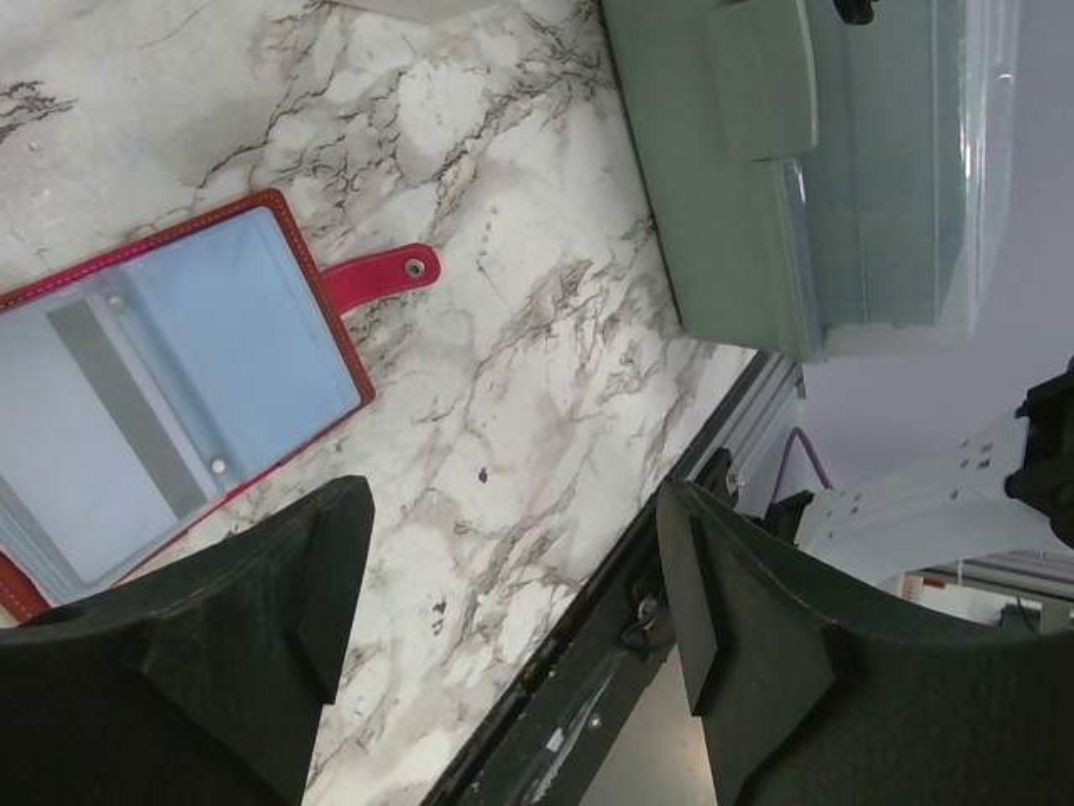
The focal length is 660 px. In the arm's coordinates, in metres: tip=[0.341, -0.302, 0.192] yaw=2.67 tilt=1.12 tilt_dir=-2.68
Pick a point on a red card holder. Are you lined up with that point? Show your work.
Red card holder: pixel (359, 281)
Going straight down, the gripper lands at: (196, 441)
Error right in the image ≈ 0.075 m
Error up in the image ≈ 0.067 m
Image right, in the arm's axes = (cos(yaw), sin(yaw)) = (cos(2.67), sin(2.67)) = (-0.891, 0.454)
Image up, in the arm's axes = (-sin(yaw), cos(yaw)) = (-0.454, -0.891)
Move = error right * image right + error up * image up = 0.075 * (-0.891, 0.454) + 0.067 * (-0.454, -0.891) = (-0.097, -0.026) m
New position = tip + move = (0.341, -0.302) + (-0.097, -0.026) = (0.244, -0.328) m
Distance to move = sqrt((-0.097)^2 + (-0.026)^2) = 0.100 m
Lined up (within 0.02 m)? 0.100 >= 0.02, so no
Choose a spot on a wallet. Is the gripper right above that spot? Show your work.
Wallet: pixel (173, 365)
Going straight down, the gripper lands at: (196, 441)
Error right in the image ≈ -0.007 m
Error up in the image ≈ 0.029 m
Image right, in the arm's axes = (cos(yaw), sin(yaw)) = (cos(2.67), sin(2.67)) = (-0.891, 0.454)
Image up, in the arm's axes = (-sin(yaw), cos(yaw)) = (-0.454, -0.891)
Move = error right * image right + error up * image up = -0.007 * (-0.891, 0.454) + 0.029 * (-0.454, -0.891) = (-0.007, -0.029) m
New position = tip + move = (0.341, -0.302) + (-0.007, -0.029) = (0.334, -0.331) m
Distance to move = sqrt((-0.007)^2 + (-0.029)^2) = 0.030 m
Lined up (within 0.02 m)? 0.030 >= 0.02, so no
